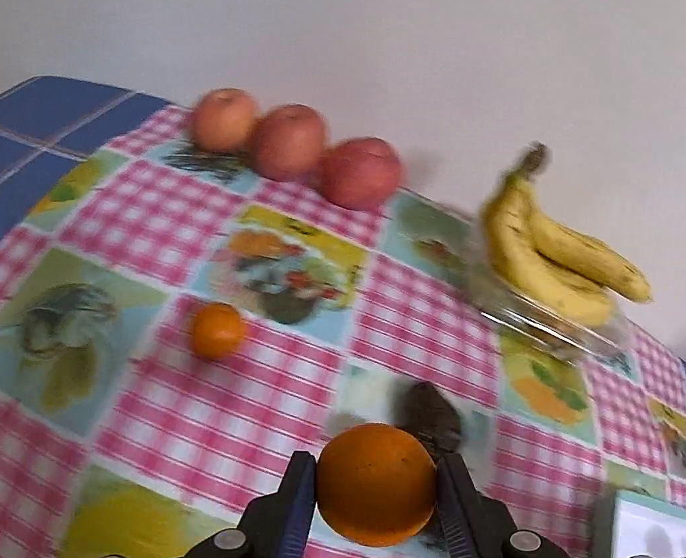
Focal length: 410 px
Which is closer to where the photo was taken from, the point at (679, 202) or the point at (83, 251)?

point at (83, 251)

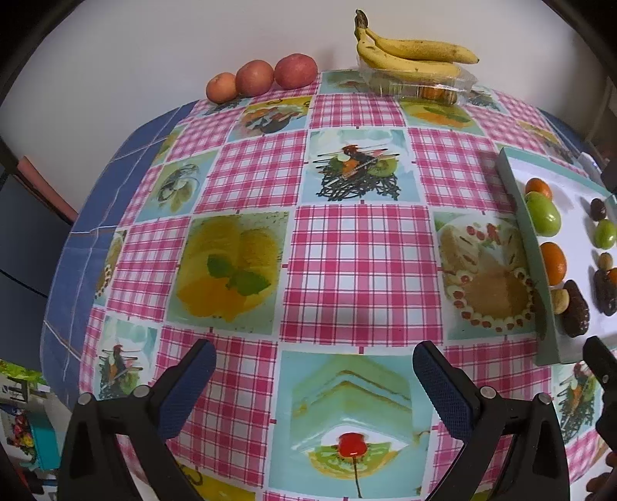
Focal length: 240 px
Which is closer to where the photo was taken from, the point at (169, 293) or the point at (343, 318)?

point at (343, 318)

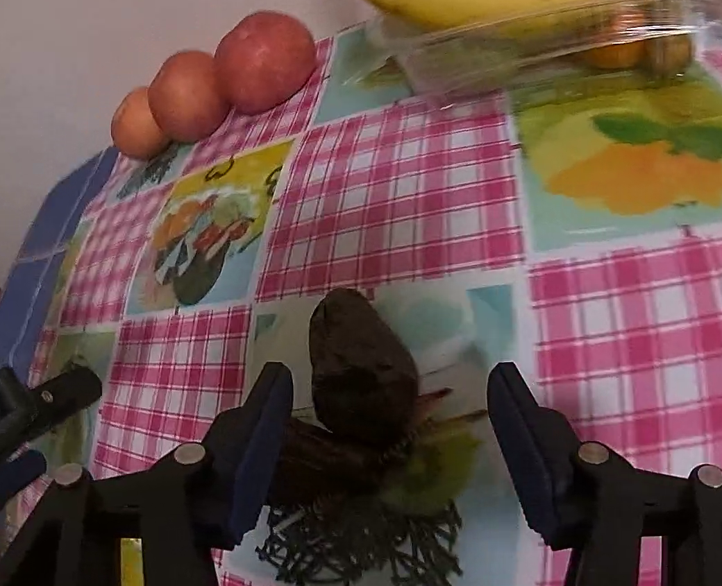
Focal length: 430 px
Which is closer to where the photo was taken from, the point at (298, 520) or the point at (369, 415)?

point at (369, 415)

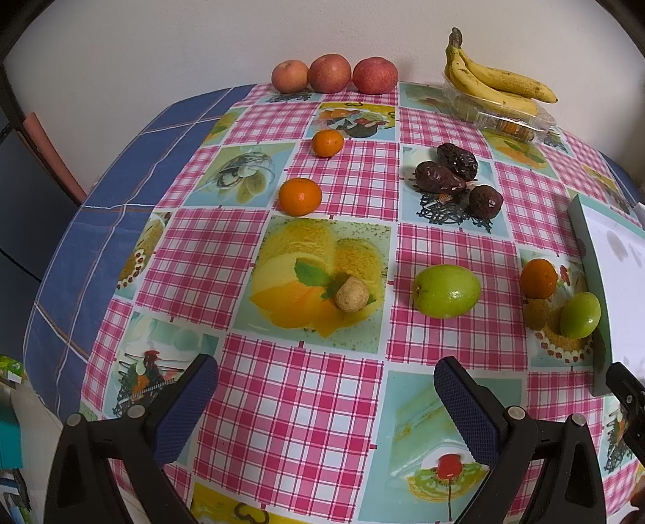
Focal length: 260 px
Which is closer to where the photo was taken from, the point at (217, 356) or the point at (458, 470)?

point at (458, 470)

